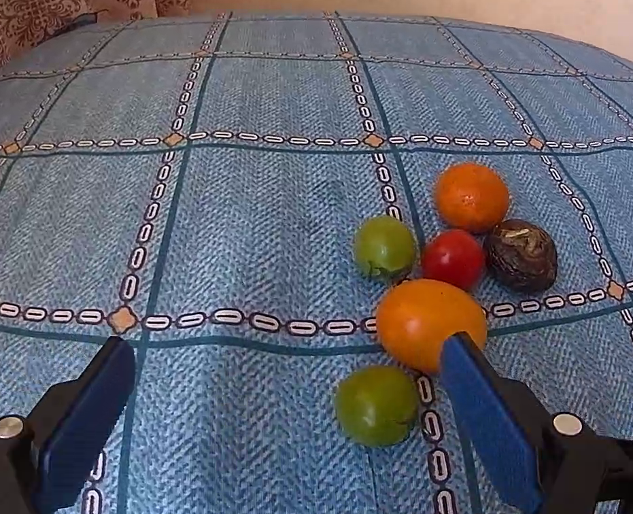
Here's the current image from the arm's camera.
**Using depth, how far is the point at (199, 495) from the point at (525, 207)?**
Roughly 22.5 centimetres

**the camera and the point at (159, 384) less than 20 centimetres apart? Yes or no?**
Yes

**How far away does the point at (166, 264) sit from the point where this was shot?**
Roughly 18.6 centimetres

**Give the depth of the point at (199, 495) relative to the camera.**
Roughly 12.4 centimetres

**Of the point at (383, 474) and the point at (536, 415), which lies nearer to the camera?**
The point at (536, 415)

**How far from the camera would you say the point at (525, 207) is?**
Roughly 23.0 centimetres

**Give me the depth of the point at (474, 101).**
Roughly 29.9 centimetres

